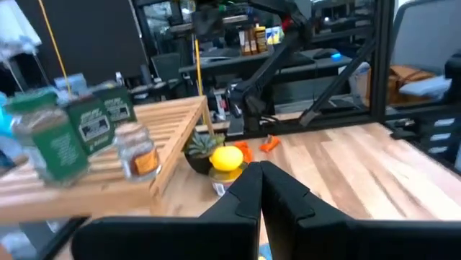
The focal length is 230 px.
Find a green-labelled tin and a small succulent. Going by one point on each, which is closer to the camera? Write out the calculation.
Green-labelled tin: at (87, 111), depth ~ 34.9 cm
Small succulent: at (204, 143), depth ~ 53.4 cm
Depths: 34.9 < 53.4
Answer: green-labelled tin
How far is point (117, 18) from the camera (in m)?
2.752
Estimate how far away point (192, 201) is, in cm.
49.1
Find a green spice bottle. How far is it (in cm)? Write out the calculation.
Position in the image: (42, 129)
Opposite edges: (25, 95), (70, 184)
Size in the image = sqrt((70 - 25)**2 + (184 - 95)**2) = 100 px
Real size ~ 11.7 cm
Depth = focal length * real size / size in the image = 230 * 11.7 / 100 = 26.9 cm
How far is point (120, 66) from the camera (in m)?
2.825
